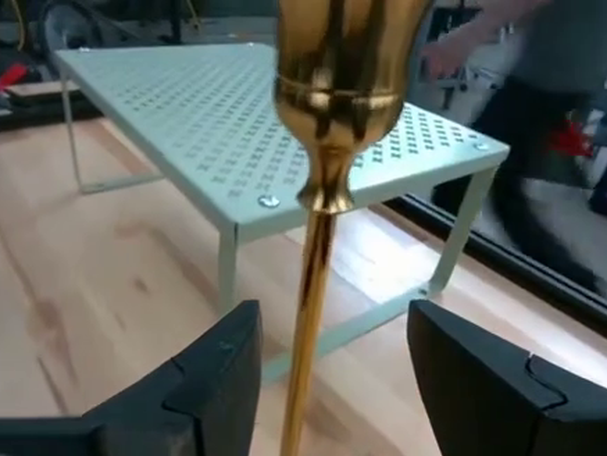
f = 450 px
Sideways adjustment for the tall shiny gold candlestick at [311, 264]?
left by 0.8 cm

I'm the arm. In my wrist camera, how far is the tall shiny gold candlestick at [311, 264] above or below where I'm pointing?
up by 1.5 cm

